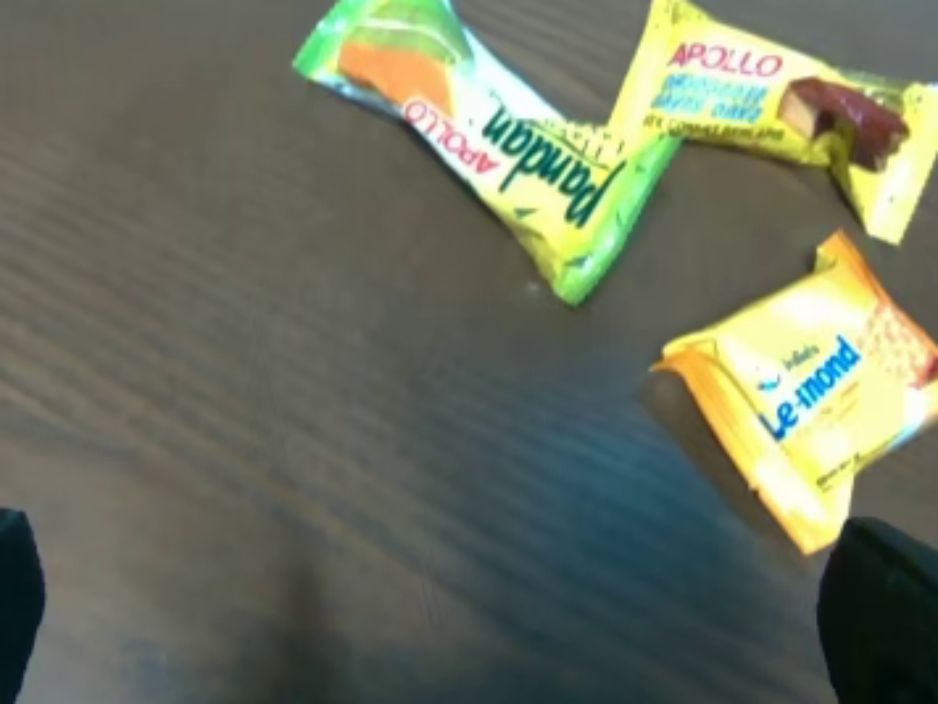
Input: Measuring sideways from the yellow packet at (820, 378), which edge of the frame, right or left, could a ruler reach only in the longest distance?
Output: Left.
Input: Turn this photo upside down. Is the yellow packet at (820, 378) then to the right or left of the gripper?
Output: Left.
